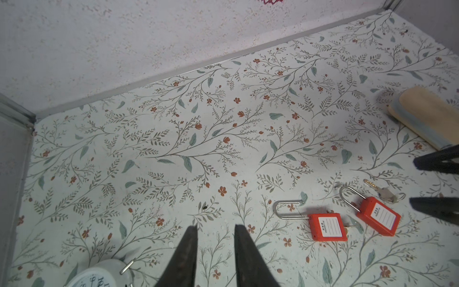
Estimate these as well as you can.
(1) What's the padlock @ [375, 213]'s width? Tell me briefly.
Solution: Maybe 0.042 m.
